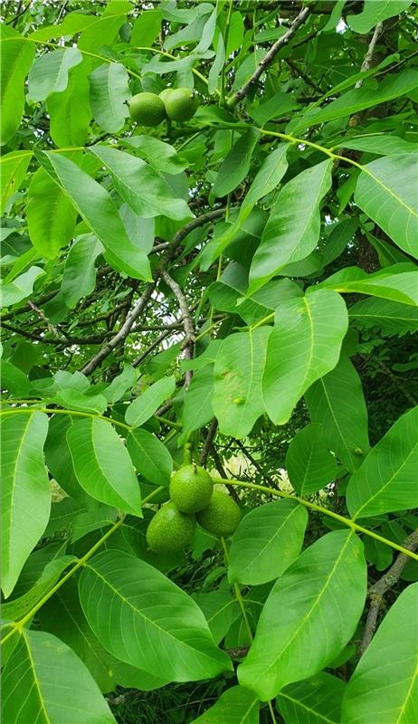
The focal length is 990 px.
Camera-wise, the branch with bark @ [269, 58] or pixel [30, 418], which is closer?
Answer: Pixel [30, 418] is nearer the lens.
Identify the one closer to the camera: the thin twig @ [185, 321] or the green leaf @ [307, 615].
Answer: I'd say the green leaf.
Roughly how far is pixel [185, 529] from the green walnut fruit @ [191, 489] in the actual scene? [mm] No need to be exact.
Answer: I'd say 49 mm.
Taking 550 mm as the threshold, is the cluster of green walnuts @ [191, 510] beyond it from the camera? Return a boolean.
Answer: True
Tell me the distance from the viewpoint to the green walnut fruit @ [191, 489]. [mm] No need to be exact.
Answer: The green walnut fruit @ [191, 489] sits about 887 mm away.
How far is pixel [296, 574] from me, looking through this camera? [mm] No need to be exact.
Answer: 815 mm or so.
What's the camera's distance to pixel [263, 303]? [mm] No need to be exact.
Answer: Roughly 996 mm.
